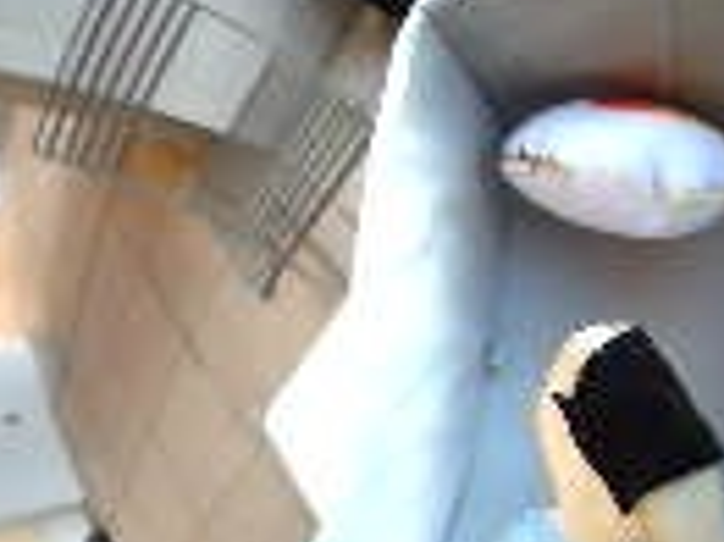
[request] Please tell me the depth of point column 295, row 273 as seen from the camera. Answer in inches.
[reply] Approx. 56 inches.
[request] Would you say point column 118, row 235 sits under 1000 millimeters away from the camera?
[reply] Nope.
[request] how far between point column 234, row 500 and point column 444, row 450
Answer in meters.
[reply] Approx. 1.61 meters.
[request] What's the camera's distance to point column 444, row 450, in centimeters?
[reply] Approx. 24 centimeters.
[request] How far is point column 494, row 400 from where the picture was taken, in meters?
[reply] Approx. 0.28 meters.
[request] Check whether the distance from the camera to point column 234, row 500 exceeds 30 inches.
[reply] Yep.
